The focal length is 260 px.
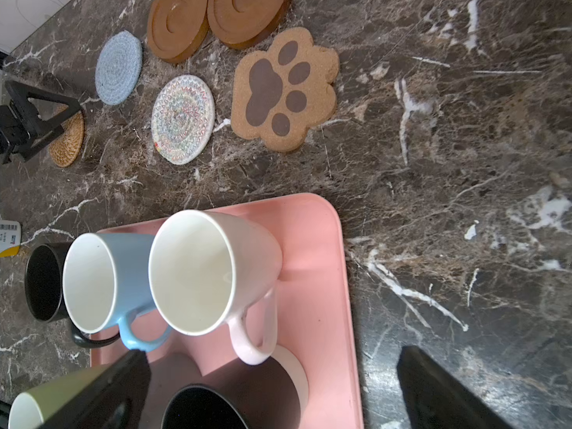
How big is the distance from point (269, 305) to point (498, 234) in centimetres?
17.9

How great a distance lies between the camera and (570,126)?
0.608 feet

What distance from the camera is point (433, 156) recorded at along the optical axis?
0.712ft

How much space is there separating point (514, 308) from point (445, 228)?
0.066 metres

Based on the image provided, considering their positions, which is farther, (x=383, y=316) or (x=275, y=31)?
(x=275, y=31)

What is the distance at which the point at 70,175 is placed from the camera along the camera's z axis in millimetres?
438

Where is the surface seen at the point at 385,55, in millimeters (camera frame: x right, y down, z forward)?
(87, -132, 235)

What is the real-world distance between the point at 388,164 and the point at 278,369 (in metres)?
0.187

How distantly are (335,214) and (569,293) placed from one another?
159 mm

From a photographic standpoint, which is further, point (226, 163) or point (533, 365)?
point (226, 163)

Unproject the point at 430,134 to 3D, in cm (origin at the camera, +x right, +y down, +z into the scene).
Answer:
(11.7, -6.1, 21.8)

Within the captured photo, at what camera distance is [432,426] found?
8.1 cm

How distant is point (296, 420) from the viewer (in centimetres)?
20.8

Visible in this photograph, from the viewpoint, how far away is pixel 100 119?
40.8 cm

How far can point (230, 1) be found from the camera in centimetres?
29.9

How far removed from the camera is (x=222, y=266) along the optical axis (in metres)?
0.245

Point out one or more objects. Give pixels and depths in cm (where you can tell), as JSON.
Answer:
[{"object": "cup", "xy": [216, 272]}, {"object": "tray", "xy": [321, 304], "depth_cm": 24.4}]

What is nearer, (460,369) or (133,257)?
(460,369)
